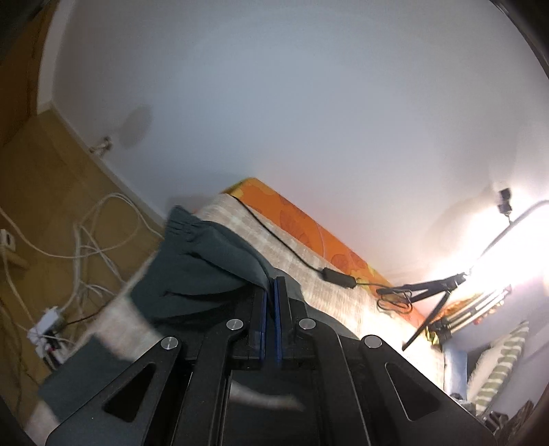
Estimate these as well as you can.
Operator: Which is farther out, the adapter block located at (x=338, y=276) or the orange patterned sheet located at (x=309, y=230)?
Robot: The orange patterned sheet
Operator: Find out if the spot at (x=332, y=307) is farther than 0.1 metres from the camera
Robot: Yep
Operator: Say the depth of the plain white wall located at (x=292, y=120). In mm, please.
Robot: 317 millimetres
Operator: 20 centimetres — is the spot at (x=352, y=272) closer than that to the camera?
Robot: Nope
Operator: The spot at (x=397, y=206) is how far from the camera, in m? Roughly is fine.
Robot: 0.34 metres
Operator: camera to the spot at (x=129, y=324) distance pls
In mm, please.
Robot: 147 millimetres
